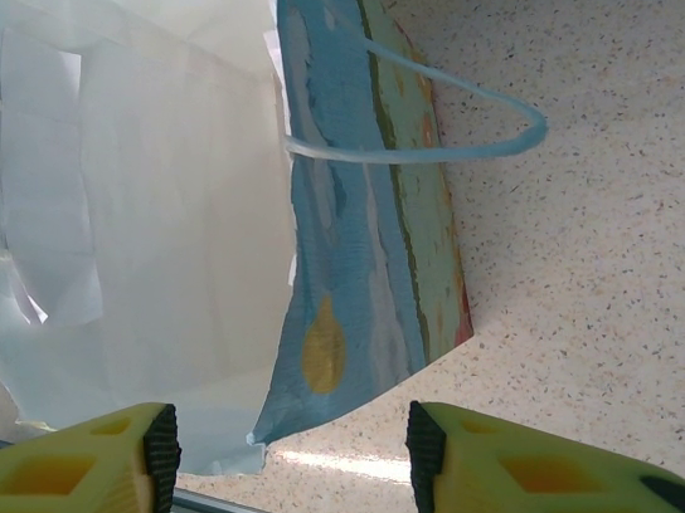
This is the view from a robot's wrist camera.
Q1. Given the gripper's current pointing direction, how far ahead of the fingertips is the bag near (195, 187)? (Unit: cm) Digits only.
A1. 22.1

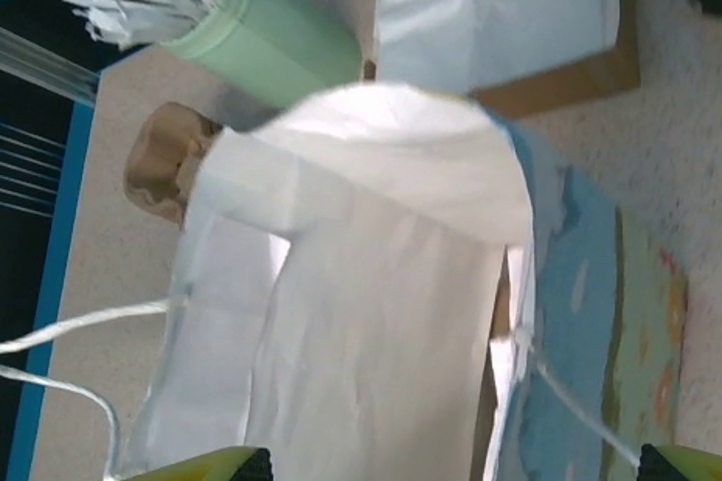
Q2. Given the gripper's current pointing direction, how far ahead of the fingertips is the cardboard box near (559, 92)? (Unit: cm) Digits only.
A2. 37.3

